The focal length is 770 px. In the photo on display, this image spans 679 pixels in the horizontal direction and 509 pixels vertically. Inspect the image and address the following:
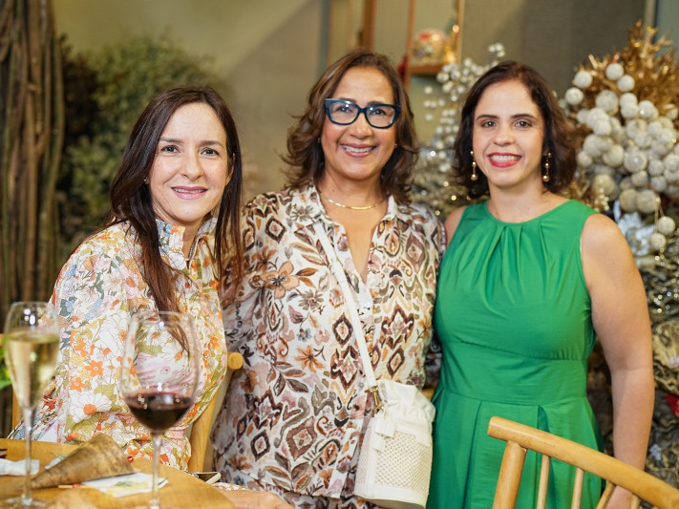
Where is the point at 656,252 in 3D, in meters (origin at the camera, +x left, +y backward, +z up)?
(-1.02, -2.49, 0.01)

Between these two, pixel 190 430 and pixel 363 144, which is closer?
pixel 190 430

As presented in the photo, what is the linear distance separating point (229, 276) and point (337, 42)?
13.3 feet

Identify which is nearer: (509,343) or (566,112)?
(509,343)

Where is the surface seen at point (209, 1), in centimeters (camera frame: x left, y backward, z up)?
(92, -540, 179)

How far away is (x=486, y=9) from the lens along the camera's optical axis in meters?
3.17

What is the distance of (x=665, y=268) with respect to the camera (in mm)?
2442

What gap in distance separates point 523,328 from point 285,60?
13.7 feet

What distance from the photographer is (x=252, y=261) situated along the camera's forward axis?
86.2 inches

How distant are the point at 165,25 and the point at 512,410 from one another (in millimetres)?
4060

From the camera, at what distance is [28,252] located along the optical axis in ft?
10.4

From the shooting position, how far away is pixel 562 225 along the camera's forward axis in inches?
82.7

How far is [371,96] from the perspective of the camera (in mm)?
2267

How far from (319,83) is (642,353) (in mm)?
1196

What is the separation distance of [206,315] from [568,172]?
1111 mm

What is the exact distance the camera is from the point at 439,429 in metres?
2.20

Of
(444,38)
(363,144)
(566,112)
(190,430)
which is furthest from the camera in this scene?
(444,38)

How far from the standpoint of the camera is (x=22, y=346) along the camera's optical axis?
3.54 ft

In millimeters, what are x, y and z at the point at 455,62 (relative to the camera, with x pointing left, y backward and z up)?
(-487, -3242, 810)

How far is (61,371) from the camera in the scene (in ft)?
5.16

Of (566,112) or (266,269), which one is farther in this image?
(566,112)

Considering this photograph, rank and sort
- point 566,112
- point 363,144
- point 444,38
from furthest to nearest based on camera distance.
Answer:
point 444,38 → point 566,112 → point 363,144

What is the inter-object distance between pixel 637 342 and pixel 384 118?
947 millimetres
